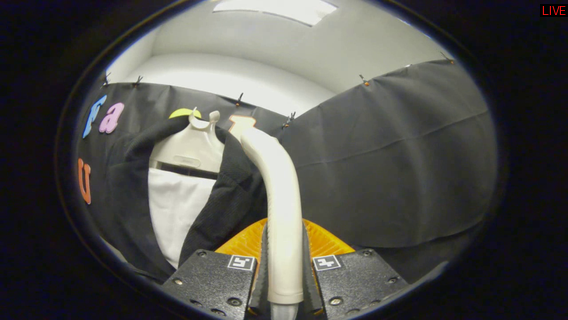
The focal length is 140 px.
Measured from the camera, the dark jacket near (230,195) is 188 mm away.
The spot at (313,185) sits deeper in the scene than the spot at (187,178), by 420 mm.
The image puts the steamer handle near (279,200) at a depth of 113 mm.
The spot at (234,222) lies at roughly 178 mm from the camera.
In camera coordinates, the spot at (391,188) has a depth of 336 mm.
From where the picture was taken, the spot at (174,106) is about 553 mm away.
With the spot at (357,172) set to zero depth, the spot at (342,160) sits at 67 mm.
